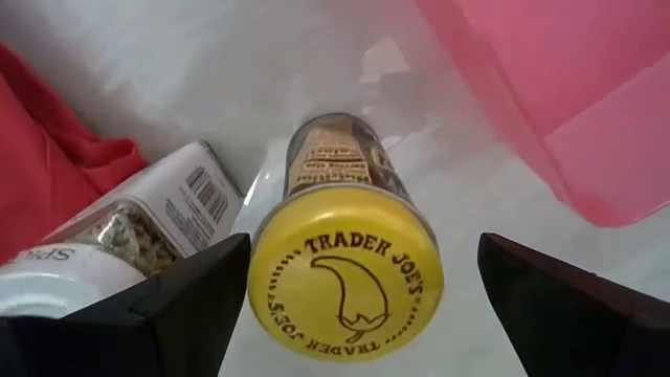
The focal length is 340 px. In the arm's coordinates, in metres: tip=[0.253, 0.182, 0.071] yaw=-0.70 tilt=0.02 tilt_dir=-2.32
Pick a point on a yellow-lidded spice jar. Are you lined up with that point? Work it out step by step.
Yellow-lidded spice jar: pixel (345, 275)
Spot straight below the gripper: (368, 250)
Error right in the image ≈ -0.008 m
Error up in the image ≈ 0.013 m (measured parallel to the ground, though from here the point appears below the landing spot)
Image right, in the arm's axes = (cos(yaw), sin(yaw)) = (cos(-0.70), sin(-0.70)) = (0.765, -0.644)
Image up, in the arm's axes = (-sin(yaw), cos(yaw)) = (0.644, 0.765)
Move = error right * image right + error up * image up = -0.008 * (0.765, -0.644) + 0.013 * (0.644, 0.765) = (0.002, 0.015) m
Goal = tip + move = (0.253, 0.182) + (0.002, 0.015) = (0.255, 0.197) m
Distance to move = sqrt(0.002^2 + 0.015^2) = 0.015 m
Lined up (within 0.02 m)? 0.015 < 0.02, so yes
